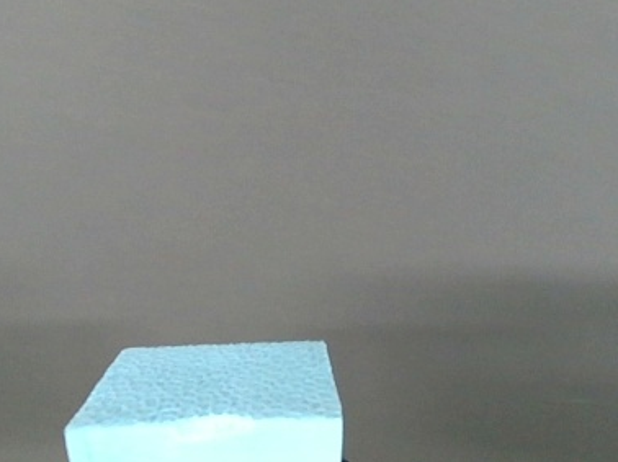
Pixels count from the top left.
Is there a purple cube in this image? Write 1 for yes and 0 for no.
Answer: 0
